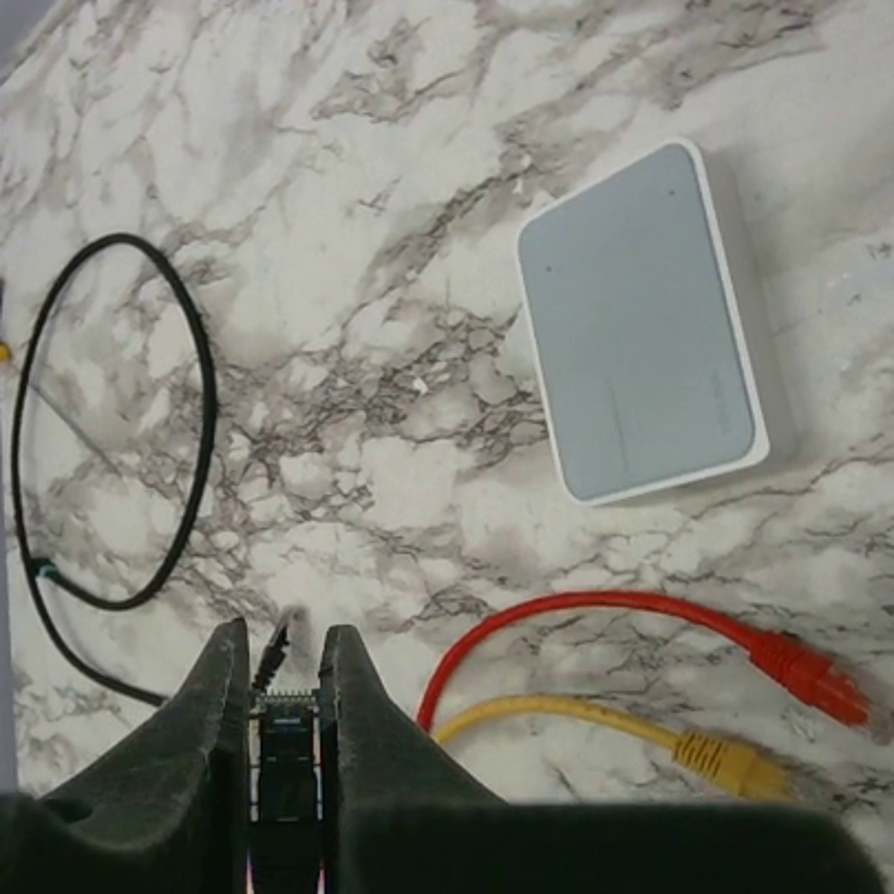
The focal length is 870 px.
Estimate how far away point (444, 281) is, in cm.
35.5
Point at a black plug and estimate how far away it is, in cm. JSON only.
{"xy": [288, 747], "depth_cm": 12.3}
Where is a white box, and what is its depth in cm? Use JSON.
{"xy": [643, 327], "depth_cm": 26.8}
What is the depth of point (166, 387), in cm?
51.6
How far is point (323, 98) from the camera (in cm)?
40.5
